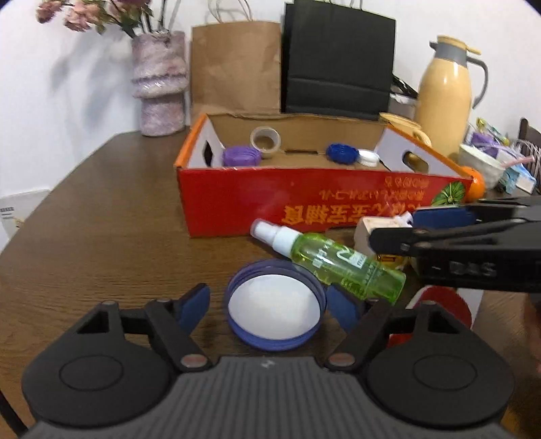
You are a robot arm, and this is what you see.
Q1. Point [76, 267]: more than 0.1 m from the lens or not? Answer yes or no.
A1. Yes.

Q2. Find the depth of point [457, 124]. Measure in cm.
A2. 42.0 cm.

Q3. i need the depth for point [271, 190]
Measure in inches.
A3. 8.2 in.

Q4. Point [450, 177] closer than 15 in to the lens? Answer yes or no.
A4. Yes.

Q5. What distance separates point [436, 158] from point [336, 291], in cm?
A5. 29.6 cm.

